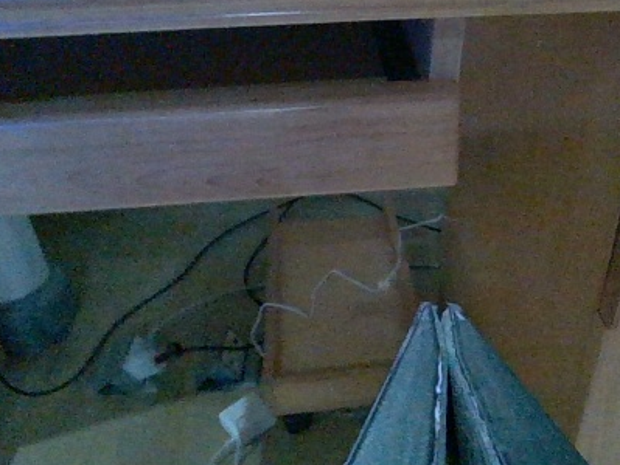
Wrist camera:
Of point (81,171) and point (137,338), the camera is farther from point (137,338).
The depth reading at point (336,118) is twenty-seven centimetres.
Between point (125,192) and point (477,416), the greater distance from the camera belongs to point (125,192).
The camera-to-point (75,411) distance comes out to one hundred six centimetres.
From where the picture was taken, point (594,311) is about thirty-nine centimetres away.
